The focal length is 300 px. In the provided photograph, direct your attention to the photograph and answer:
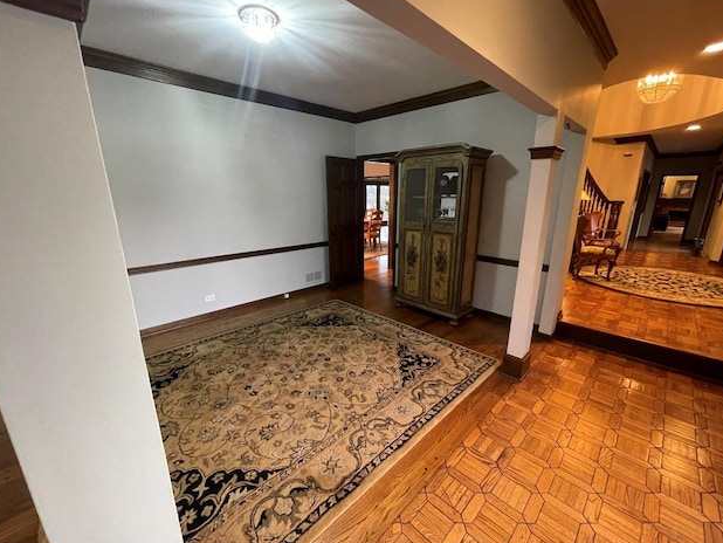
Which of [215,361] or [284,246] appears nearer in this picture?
[215,361]

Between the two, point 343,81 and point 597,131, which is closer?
point 343,81

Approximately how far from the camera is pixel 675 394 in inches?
88.1

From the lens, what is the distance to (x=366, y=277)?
5308 mm

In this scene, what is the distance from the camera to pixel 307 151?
4.10m

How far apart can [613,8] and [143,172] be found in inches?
154

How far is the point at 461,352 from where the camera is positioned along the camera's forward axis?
280 cm

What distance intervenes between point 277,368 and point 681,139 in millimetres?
9120

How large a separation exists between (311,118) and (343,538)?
428 centimetres

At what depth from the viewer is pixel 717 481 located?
5.19 ft

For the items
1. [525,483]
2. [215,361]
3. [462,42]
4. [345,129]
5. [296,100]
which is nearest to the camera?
[462,42]

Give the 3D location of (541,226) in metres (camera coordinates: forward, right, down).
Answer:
(2.14, 1.31, -0.33)

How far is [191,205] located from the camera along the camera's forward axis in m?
3.26

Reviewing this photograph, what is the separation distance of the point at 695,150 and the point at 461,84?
8566 mm

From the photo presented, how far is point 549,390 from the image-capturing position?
2.31 meters

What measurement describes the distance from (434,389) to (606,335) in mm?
1854

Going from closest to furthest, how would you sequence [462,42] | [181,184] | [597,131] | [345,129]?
[462,42], [181,184], [345,129], [597,131]

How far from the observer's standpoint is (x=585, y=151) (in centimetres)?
264

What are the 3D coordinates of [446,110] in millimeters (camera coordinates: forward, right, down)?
(3463, 995, -1880)

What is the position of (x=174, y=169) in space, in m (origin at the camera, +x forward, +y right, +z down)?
(3.09, -1.91, -1.05)

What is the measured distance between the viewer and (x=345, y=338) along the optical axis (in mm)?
3072

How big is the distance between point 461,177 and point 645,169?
274 inches

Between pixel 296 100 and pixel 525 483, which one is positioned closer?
pixel 525 483
